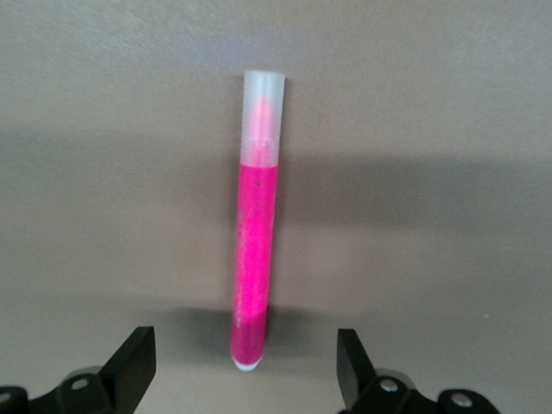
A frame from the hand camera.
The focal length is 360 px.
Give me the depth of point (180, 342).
17.3 centimeters

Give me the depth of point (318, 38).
13.5 centimeters

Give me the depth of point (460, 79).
13.8 centimeters

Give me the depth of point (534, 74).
13.7 centimeters

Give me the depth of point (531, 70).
13.7 centimeters

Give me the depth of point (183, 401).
18.3 centimeters

